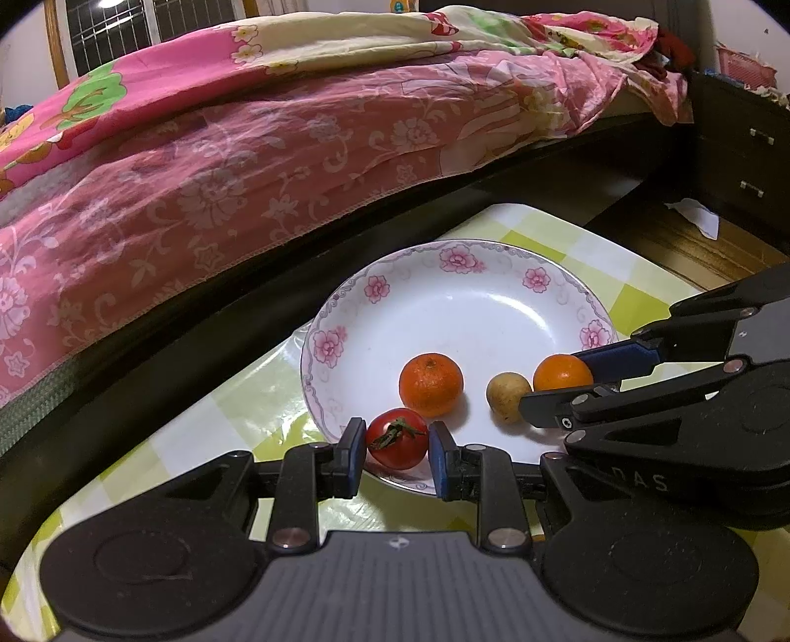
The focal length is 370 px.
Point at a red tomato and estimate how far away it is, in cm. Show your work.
Pixel: (396, 437)
Endpoints: (397, 408), (397, 469)
Size in pixels = 469 − 408 = 61 px
Real size ≈ 2.5 cm
Distance = focal length × real size / size in pixels = 370 × 2.5 / 61 = 15.2 cm
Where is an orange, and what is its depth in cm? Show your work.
Pixel: (432, 380)
Endpoints: (404, 368), (457, 399)
Size in pixels = √((457 − 404)² + (399 − 368)²) = 61 px
Real size ≈ 3.3 cm
Distance = focal length × real size / size in pixels = 370 × 3.3 / 61 = 20.0 cm
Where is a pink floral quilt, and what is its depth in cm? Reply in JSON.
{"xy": [116, 221], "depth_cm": 16.7}
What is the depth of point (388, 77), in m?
0.249
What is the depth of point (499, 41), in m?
0.374
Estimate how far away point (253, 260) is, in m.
0.240
